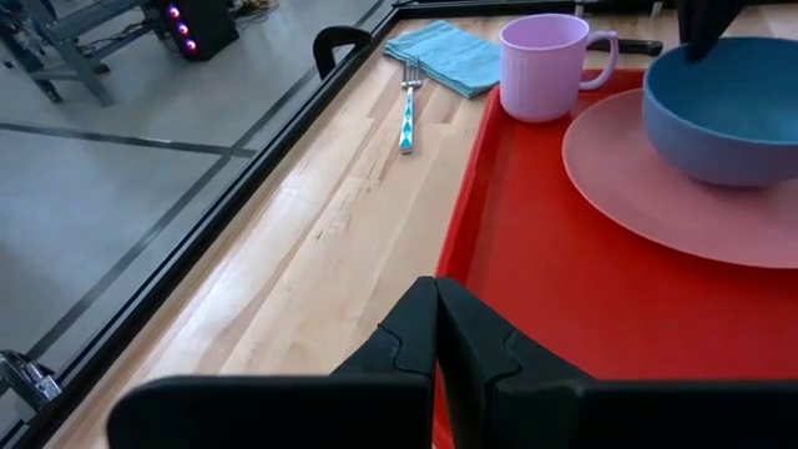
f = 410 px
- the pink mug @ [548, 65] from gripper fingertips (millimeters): 367
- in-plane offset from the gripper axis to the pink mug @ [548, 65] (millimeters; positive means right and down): [134, -71]
